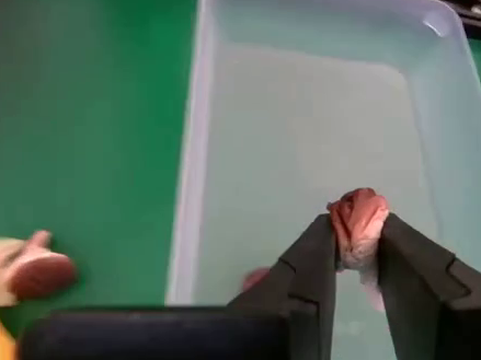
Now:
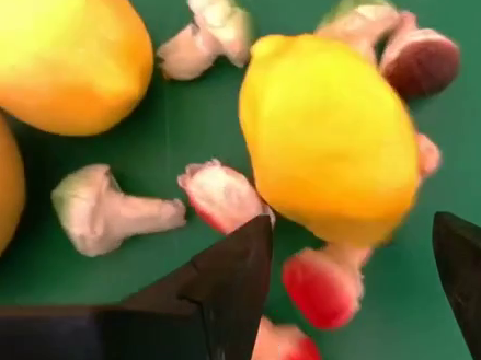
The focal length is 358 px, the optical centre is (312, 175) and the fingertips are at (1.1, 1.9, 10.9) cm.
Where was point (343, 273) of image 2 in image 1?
out of view
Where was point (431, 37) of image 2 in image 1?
[41, 254]
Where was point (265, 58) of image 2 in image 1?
out of view
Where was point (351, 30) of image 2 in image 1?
out of view
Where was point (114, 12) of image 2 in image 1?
out of view
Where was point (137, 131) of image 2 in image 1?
out of view
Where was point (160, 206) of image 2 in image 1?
out of view
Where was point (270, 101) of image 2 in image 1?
out of view
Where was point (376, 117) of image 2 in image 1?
out of view
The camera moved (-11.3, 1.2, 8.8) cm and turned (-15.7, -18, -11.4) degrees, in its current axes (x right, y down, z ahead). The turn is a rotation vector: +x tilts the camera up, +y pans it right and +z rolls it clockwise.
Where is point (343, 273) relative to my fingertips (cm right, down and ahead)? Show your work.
Same point in image 1: out of view, so can't triangulate
Depth by eye ≈ 11.3 cm
Right of the camera = (x - centre x) × depth / focal length = (343 - 312) × 11.3 / 358 = 1.0 cm
Down from the camera = (y - centre y) × depth / focal length = (273 - 175) × 11.3 / 358 = 3.1 cm
Offset = (right, down, depth) - fingertips = (1.0, 3.1, 11.3) - (1.1, 1.9, 10.9) = (-0.1, 1.2, 0.4) cm
Is that point where the fingertips would close? maybe
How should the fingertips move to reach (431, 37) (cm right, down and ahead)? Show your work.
Same point in image 1: (41, 254)
Lens distortion: small
With the camera's turn undone = (41, 254) rotated by (15.7, 18, 11.4) degrees = (189, 114)
Parallax in x = 189 - 431 = -242 px
Pixels from centre = 189 - 312 = -123 px
Depth = (focal length × move right - pixels from centre × move ahead) / parallax = (358 × (-11.3) - (-123) × 8.8) / (-242) = (-4045.4 - (-1082.4)) / (-242) = -2963 / (-242) = 12.2 cm
Right of the camera = (x - centre x) × depth / focal length = (431 - 312) × 12.2 / 358 = 4.1 cm
Down from the camera = (y - centre y) × depth / focal length = (37 - 175) × 12.2 / 358 = -4.7 cm
Offset = (right, down, depth) - fingertips = (4.1, -4.7, 12.2) - (1.1, 1.9, 10.9) = (3.0, -6.6, 1.3) cm
Is that point where the fingertips would close? no
